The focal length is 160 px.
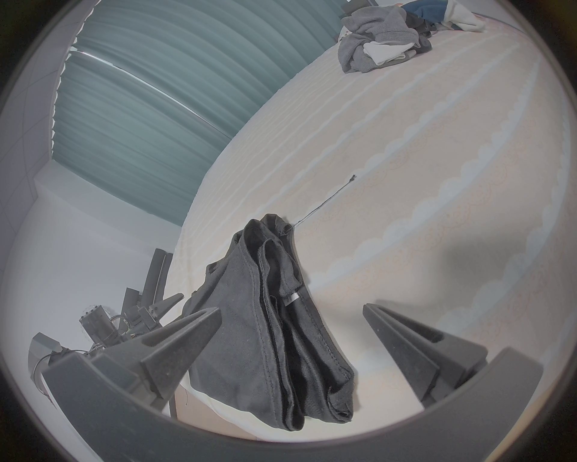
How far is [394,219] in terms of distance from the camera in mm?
110

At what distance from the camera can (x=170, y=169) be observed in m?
1.445

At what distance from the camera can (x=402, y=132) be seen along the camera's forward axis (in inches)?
5.06

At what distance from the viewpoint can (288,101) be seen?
481mm

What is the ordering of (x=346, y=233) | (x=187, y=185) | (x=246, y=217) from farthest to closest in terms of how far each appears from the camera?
(x=187, y=185), (x=246, y=217), (x=346, y=233)

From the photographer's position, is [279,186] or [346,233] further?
[279,186]

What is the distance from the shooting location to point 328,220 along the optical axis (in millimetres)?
157

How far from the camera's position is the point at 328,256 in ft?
0.462

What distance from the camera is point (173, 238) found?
201.7 cm

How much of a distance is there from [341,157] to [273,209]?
120mm

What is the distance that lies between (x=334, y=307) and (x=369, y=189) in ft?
0.367

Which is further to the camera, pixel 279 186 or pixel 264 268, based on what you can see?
pixel 279 186

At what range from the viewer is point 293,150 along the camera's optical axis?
0.894 ft

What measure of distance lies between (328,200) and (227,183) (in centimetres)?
44.5

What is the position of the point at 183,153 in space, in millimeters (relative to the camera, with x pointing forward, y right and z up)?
(1350, -1103, 817)

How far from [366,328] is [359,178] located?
0.137m

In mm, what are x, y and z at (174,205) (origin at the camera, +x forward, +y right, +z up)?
(1832, -1562, 357)

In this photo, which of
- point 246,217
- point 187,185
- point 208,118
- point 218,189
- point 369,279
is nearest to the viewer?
point 369,279

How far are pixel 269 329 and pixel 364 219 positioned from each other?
4.91 inches

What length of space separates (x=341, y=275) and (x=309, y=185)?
0.126 meters

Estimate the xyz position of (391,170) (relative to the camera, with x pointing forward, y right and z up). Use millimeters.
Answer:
(127, 99, 59)

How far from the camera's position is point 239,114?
1.189 metres

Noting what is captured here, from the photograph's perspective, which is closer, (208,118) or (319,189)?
(319,189)
